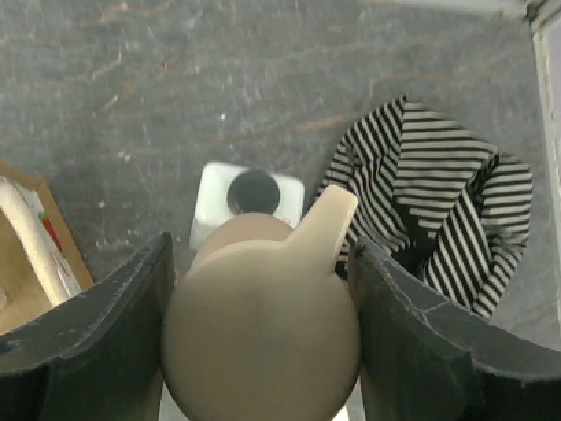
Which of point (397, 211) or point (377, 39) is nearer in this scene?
point (397, 211)

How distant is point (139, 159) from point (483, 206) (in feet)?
1.077

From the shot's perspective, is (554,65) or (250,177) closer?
(250,177)

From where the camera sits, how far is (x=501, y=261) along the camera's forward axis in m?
0.486

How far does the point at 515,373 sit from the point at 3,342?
70 millimetres

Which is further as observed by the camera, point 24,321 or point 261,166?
point 261,166

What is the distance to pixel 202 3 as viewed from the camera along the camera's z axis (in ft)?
1.895

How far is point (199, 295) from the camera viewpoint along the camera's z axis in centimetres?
12.4

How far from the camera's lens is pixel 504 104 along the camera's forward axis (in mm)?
624

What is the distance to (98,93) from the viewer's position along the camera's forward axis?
0.536 metres

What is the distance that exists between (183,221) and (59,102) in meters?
0.173

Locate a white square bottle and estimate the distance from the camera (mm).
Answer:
[247,196], 365 mm

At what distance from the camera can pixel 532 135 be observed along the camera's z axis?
2.045 ft

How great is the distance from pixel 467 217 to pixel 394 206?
0.228 ft

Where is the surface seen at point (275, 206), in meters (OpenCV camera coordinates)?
(-0.004, -0.003, 0.364)

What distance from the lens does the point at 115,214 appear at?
0.516 m

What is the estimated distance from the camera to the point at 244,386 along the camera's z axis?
12.3 cm

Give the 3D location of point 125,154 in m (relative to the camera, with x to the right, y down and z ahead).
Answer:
(-0.155, -0.056, 0.529)
